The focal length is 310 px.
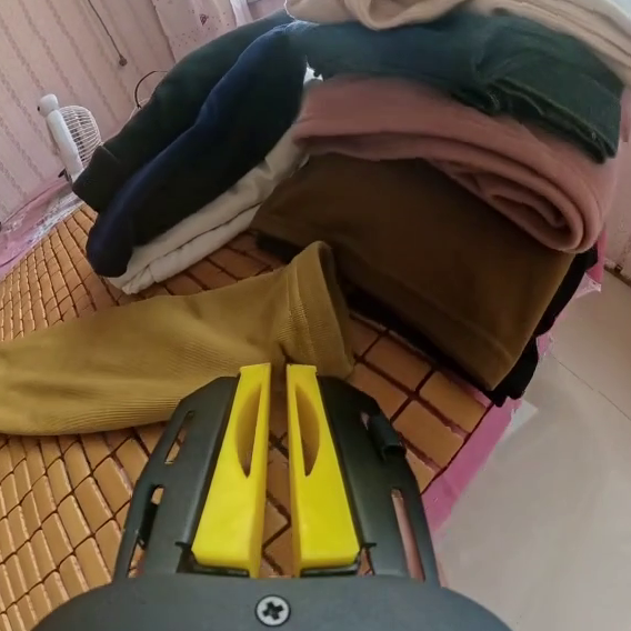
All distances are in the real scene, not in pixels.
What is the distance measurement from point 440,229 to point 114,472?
0.233m

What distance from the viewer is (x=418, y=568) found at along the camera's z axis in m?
0.050

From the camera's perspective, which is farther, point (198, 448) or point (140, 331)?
point (140, 331)

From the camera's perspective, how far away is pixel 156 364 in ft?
0.597

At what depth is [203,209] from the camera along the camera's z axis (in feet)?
0.828

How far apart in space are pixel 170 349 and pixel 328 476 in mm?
151

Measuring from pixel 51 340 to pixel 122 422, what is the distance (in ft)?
0.441

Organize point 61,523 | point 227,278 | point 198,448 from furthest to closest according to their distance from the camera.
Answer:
point 227,278
point 61,523
point 198,448

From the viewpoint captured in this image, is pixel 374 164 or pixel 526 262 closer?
pixel 526 262

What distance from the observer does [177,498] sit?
2.32 inches

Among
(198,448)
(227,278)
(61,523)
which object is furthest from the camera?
(227,278)

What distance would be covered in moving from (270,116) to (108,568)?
13.45 inches

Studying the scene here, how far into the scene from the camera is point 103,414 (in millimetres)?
160

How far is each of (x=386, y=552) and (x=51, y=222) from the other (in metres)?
0.848

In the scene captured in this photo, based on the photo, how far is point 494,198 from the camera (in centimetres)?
13.4

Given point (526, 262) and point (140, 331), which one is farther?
point (140, 331)

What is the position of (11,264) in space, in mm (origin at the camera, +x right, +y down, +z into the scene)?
(-668, -147, 485)

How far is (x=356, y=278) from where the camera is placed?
188 mm

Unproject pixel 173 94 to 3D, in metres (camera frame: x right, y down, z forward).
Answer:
(-0.110, -0.192, 0.213)

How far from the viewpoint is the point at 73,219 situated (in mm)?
493

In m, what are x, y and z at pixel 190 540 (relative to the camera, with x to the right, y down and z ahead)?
(-0.026, 0.047, 0.051)

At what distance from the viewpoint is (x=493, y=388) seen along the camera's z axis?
0.130m

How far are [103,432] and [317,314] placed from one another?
0.163 m
